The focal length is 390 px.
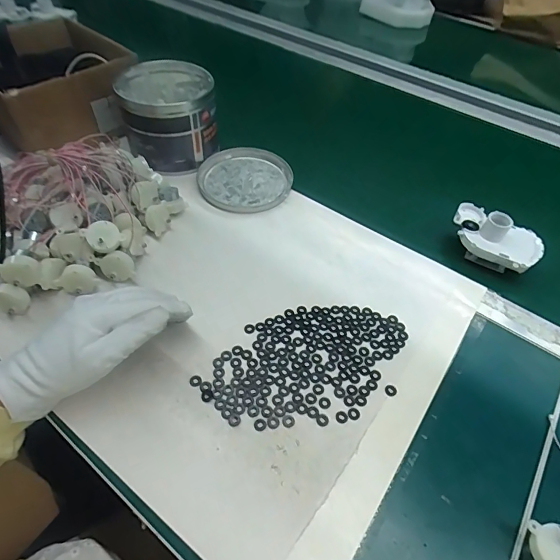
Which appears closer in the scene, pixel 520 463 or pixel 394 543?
pixel 394 543

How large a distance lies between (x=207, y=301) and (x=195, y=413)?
0.399ft

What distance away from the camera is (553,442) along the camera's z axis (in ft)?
1.121

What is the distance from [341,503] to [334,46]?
0.945 metres

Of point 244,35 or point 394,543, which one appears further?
point 244,35

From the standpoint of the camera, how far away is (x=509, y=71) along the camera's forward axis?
1.072 meters

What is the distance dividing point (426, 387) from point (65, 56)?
68.3 cm

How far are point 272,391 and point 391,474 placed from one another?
0.119m

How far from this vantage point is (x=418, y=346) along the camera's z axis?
396 millimetres

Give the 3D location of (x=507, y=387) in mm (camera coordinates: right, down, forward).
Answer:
(218, 103, 373)

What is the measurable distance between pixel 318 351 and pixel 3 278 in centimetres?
31.0

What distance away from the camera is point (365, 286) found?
0.448 meters

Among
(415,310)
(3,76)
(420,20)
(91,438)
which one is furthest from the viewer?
(420,20)

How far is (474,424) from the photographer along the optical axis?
34.9 cm

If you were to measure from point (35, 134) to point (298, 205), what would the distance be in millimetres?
376

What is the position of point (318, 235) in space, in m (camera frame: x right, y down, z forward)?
(0.047, -0.054, 0.476)

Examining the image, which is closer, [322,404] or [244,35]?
[322,404]

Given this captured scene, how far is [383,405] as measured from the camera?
13.97 inches

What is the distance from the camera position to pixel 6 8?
799 mm

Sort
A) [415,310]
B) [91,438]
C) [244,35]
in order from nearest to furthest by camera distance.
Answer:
[91,438], [415,310], [244,35]

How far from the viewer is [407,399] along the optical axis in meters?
0.359

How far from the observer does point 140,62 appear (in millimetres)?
530

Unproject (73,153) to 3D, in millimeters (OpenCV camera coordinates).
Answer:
(-219, -134, 413)
